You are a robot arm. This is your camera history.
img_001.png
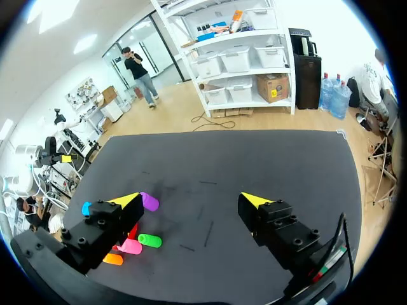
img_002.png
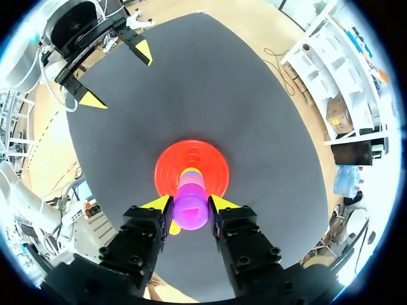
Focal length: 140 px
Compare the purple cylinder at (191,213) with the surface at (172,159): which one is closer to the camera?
the purple cylinder at (191,213)
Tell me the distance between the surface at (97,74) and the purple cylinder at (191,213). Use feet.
1.7 feet
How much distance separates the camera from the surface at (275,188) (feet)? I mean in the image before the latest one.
0.8 feet
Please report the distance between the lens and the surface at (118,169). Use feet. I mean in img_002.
1.0 feet
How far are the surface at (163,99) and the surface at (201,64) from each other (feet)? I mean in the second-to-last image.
6.6 feet
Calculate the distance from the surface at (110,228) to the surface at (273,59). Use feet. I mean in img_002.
6.7 feet
